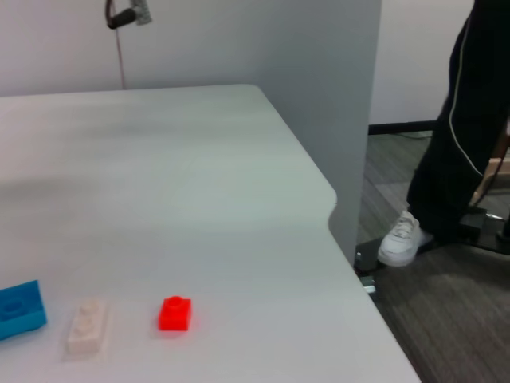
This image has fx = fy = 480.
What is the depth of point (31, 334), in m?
0.267
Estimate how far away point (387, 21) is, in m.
2.146
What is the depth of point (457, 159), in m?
1.287
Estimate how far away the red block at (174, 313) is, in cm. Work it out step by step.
Actual span ≈ 1.8 cm
Edges: (174, 329), (175, 296)
Span in pixels = √((175 − 174)² + (329 − 296)²) = 33 px
Depth = focal length × actual span ÷ span in pixels = 480 × 1.8 ÷ 33 = 26.2 cm
